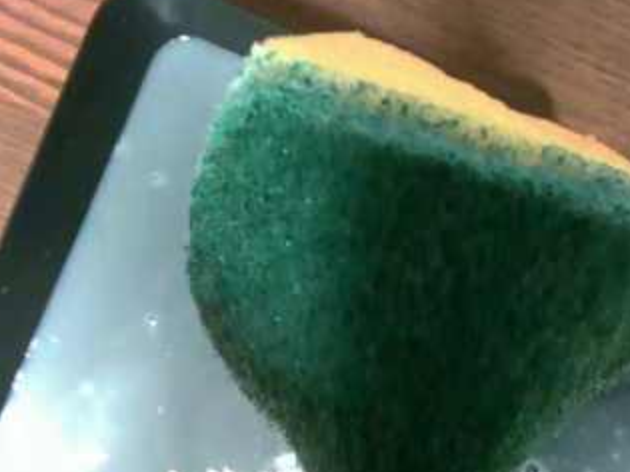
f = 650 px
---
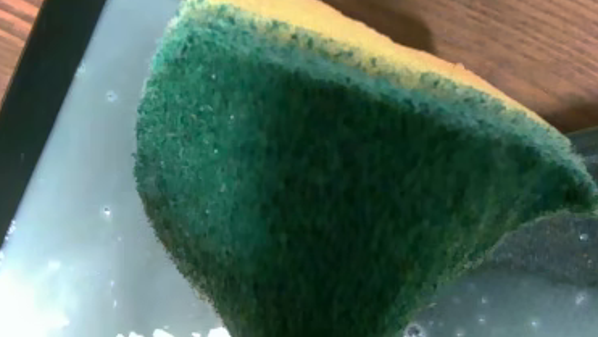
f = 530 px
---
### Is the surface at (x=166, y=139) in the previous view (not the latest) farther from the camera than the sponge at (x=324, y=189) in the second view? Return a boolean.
True

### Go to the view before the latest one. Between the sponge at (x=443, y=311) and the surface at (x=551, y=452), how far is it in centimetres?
23.5 cm.

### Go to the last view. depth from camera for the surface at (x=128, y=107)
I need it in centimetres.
27.3 cm.

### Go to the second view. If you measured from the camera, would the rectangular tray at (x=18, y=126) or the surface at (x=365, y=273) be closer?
The surface at (x=365, y=273).

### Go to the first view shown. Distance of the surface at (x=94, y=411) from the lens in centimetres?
28.4 cm.

